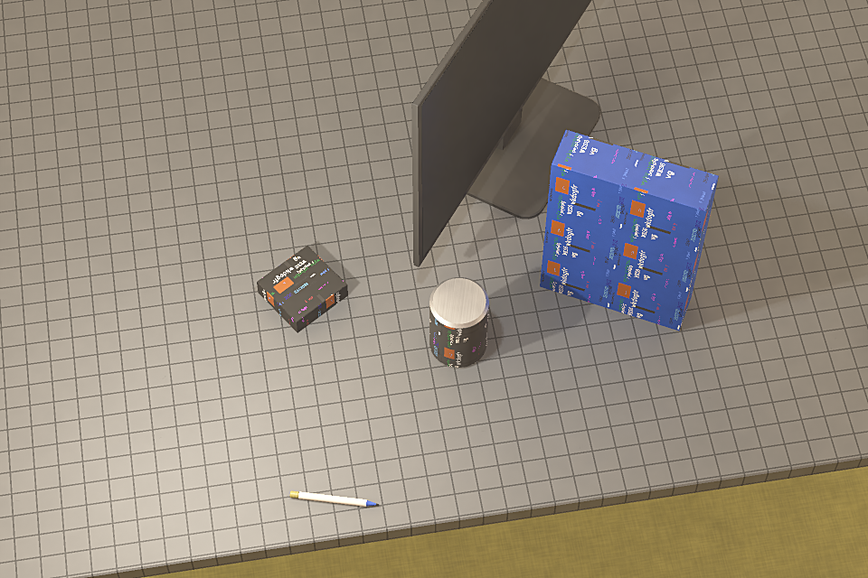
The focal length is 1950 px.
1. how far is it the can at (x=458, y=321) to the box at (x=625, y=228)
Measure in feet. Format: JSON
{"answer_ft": 0.8}
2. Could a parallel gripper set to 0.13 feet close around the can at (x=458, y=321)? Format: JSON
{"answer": false}
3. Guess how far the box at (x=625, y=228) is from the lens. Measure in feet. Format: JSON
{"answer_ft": 7.8}
